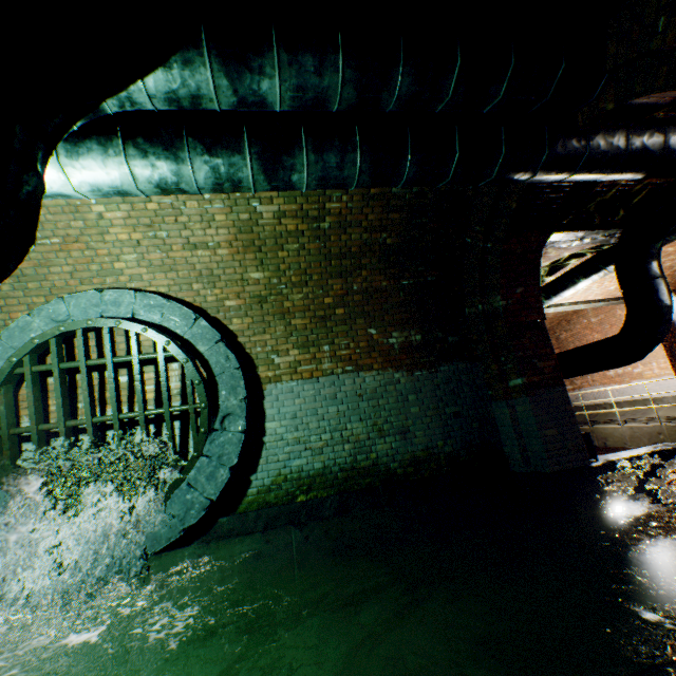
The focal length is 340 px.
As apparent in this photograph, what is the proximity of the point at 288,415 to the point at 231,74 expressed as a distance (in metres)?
3.90

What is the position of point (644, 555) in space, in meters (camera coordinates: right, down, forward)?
(2.88, 2.04, 3.17)

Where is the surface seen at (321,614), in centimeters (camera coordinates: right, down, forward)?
(-15, 249, 305)

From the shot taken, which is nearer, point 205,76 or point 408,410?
point 205,76

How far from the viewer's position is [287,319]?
517 centimetres

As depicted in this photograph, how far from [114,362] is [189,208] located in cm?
219

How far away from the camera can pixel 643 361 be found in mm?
12656

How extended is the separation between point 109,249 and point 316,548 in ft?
15.1

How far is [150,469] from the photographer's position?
14.0 ft

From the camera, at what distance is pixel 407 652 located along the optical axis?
7.79 feet

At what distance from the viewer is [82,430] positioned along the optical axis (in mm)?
4484

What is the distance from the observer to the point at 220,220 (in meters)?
4.53

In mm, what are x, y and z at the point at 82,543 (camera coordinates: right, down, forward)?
(-2952, 2378, 3912)

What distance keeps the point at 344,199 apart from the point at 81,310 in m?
3.81

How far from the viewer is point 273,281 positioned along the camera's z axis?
199 inches

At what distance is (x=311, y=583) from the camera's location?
11.1ft

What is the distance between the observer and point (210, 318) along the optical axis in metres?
4.97

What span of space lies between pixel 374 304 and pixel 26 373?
4.63 meters

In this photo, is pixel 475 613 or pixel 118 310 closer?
pixel 475 613

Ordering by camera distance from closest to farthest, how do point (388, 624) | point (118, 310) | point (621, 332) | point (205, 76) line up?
point (205, 76) → point (388, 624) → point (118, 310) → point (621, 332)

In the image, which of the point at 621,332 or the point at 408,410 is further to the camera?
the point at 621,332

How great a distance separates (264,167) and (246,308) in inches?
94.3

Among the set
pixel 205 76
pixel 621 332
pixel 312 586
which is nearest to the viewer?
pixel 205 76
